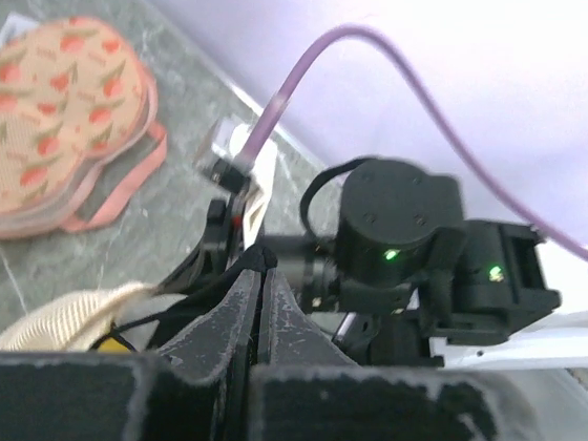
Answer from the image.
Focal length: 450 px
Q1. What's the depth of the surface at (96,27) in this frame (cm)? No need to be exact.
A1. 56 cm

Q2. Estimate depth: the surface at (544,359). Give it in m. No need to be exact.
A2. 0.42 m

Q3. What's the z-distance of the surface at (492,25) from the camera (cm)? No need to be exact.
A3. 53 cm

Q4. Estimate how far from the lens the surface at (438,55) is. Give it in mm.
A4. 583 mm

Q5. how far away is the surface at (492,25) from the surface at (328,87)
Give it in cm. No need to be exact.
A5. 24 cm

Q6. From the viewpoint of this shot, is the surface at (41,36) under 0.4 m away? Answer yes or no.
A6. no

